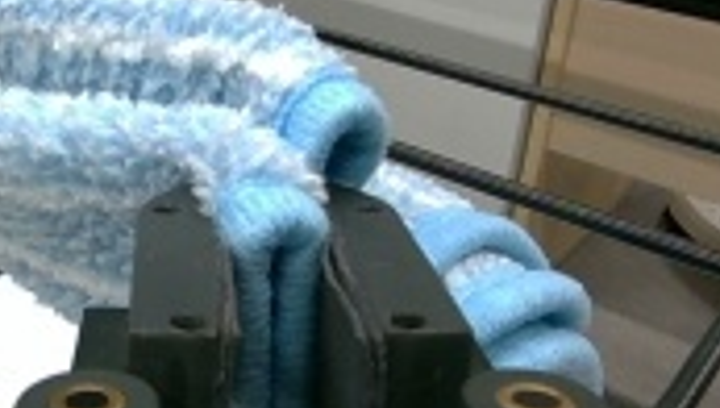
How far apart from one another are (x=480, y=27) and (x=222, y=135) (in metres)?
1.427

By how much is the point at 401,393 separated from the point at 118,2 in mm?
78

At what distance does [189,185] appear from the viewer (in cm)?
10.2

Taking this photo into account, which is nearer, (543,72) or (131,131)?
(131,131)

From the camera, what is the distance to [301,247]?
9.4 cm

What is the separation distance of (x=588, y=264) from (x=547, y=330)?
182.0 cm

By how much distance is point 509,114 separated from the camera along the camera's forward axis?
1.521 m

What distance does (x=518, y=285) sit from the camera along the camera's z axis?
97 mm

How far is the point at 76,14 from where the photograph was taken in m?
0.127

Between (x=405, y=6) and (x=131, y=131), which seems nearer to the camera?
(x=131, y=131)

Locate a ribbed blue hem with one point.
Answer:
(280, 264)

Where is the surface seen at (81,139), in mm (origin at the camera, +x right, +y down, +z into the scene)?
(-35, -8, 109)

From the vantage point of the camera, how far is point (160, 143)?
4.14 inches

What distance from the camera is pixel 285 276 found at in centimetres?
9.4

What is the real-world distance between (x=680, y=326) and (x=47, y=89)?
1.709m

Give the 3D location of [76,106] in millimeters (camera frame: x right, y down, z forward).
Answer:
(-38, -13, 117)

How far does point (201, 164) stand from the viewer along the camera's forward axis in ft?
0.334
